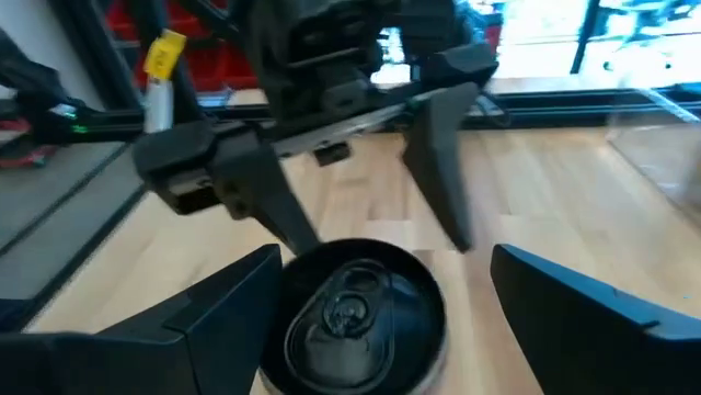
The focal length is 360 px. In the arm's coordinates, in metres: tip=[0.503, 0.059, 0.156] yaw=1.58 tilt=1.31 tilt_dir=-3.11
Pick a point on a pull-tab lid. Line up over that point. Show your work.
Pull-tab lid: pixel (353, 316)
Going straight down, the gripper lands: below the picture
Offset right in the picture ~ -0.015 m
Offset up in the picture ~ 0.003 m
Picture right, in the arm's axes = (cos(yaw), sin(yaw)) = (cos(1.58), sin(1.58)) = (-0.009, 1.000)
Picture up, in the arm's axes = (-sin(yaw), cos(yaw)) = (-1.000, -0.009)
Move = offset right * picture right + offset up * picture up = -0.015 * (-0.009, 1.000) + 0.003 * (-1.000, -0.009) = (-0.003, -0.015) m
Goal = tip + move = (0.503, 0.059) + (-0.003, -0.015) = (0.500, 0.044) m
Distance to move = sqrt((-0.003)**2 + (-0.015)**2) = 0.015 m
Lined up already (within 0.02 m)? 0.015 < 0.02, so yes
